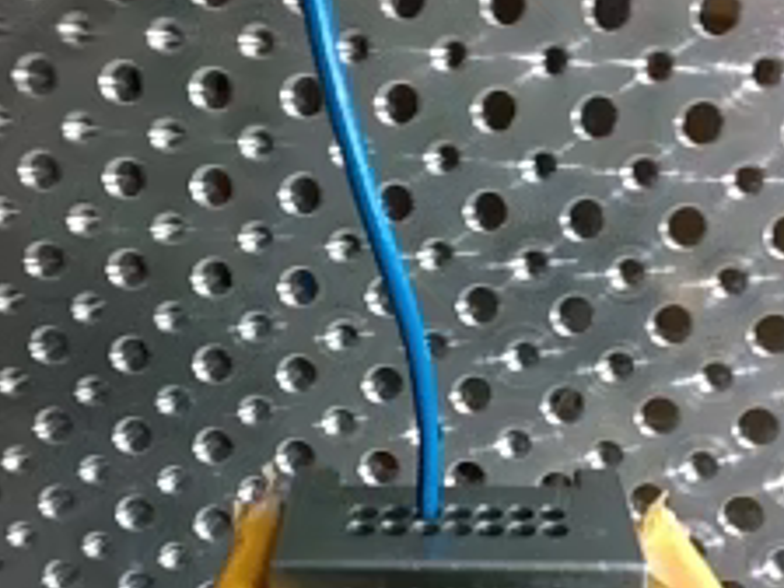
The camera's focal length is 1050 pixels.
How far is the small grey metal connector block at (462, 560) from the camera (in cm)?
11.7
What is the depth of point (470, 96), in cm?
21.2
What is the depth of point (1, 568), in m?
0.269
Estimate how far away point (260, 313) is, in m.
0.234
